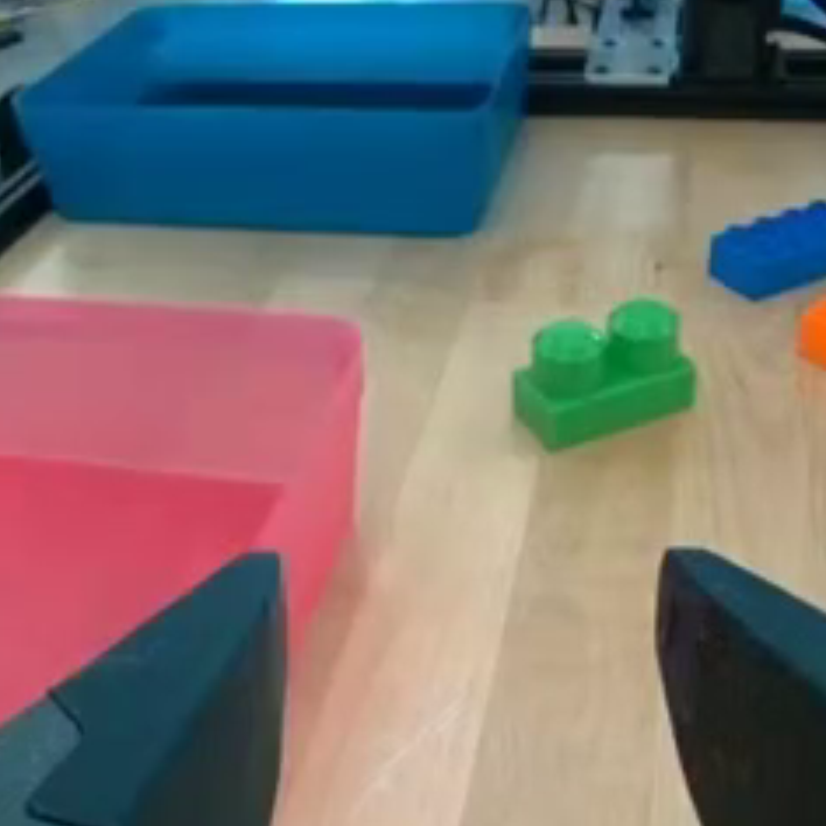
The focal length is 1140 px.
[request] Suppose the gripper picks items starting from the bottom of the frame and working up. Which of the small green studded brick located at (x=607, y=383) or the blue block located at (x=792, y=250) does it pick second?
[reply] the blue block
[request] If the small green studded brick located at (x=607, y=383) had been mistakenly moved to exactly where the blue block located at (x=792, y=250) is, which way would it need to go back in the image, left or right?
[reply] left
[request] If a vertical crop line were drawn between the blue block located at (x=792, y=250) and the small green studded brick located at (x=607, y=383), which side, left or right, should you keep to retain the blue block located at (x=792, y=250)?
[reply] right
